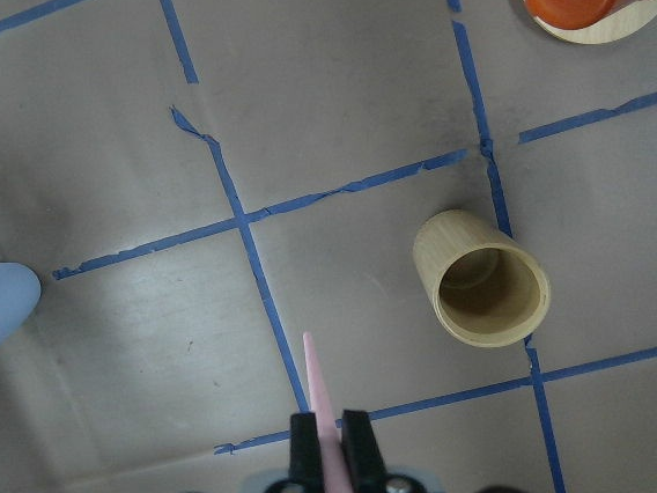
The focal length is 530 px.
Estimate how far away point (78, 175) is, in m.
0.528
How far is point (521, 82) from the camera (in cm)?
46.9
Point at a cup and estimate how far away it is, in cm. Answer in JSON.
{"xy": [488, 292], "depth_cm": 48.1}
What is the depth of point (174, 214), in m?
0.530
